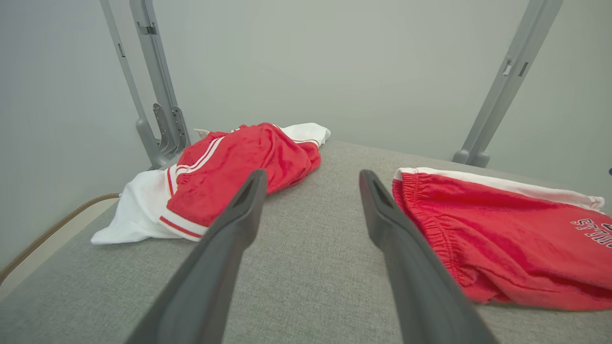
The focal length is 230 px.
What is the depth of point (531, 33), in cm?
47.5
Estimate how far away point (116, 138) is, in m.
0.62
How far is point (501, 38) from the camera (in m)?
0.49
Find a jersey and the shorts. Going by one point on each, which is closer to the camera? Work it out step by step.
Jersey: pixel (239, 163), depth ≈ 27.7 cm
Shorts: pixel (502, 239), depth ≈ 21.4 cm
Compare the depths: 21.4 < 27.7
Closer to the camera: shorts
